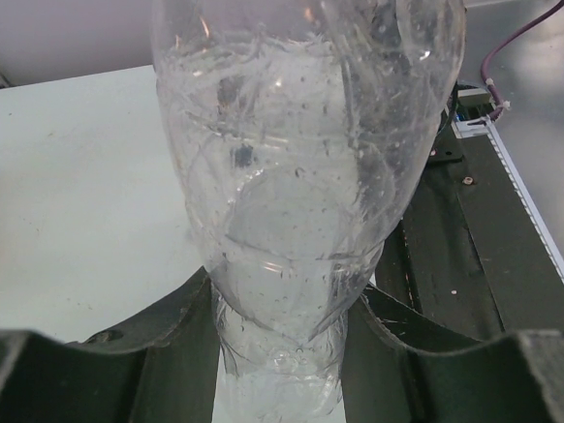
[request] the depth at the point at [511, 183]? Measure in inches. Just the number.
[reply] 14.9
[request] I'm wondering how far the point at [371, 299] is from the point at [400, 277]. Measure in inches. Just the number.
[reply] 10.1
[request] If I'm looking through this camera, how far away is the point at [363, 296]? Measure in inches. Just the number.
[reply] 4.1
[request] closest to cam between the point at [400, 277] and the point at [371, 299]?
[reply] point at [371, 299]
